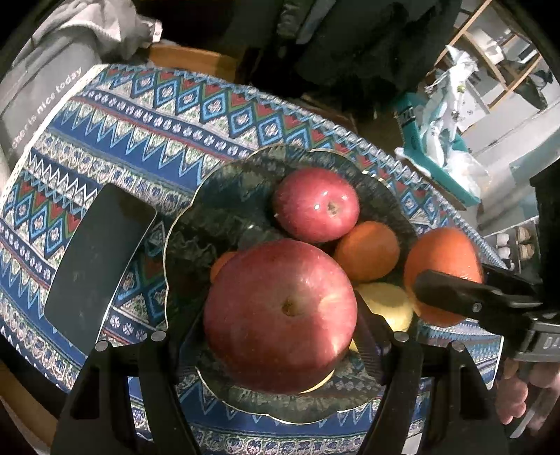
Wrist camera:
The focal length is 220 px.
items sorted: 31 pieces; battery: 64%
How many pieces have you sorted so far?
31 pieces

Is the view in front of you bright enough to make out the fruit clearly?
Yes, the fruit is clearly visible

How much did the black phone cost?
I can't tell its price from the photo.

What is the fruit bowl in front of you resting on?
A patterned tablecloth, mostly blue and white

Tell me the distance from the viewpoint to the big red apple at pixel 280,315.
It's about 7.2 cm away.

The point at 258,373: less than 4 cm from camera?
No.

